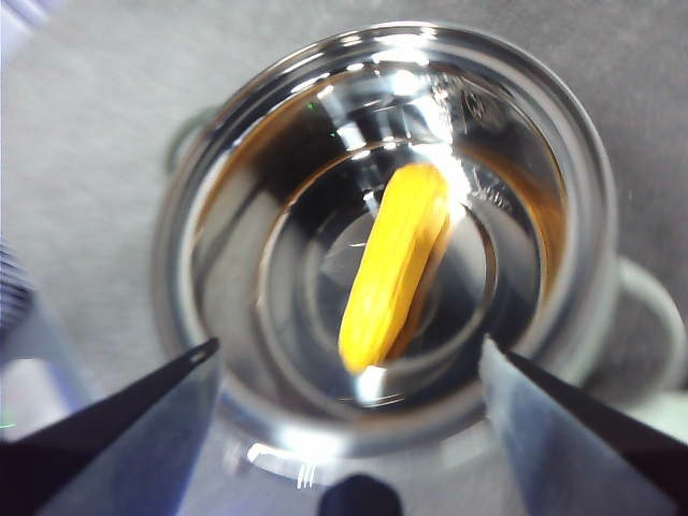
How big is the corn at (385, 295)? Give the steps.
Real size ≈ 13.4 cm
Endpoints: (359, 371), (431, 165)
Size in the image = √((431 − 359)² + (371 − 165)²) = 218 px
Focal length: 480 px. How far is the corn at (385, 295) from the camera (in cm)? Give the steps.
Depth = focal length × real size / size in the image = 480 × 13.4 / 218 = 29.5 cm
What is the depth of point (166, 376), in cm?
10.3
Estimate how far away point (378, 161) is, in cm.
34.6
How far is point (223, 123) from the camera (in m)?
0.298
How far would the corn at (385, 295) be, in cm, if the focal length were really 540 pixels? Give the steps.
Depth = focal length × real size / size in the image = 540 × 13.4 / 218 = 33.2 cm
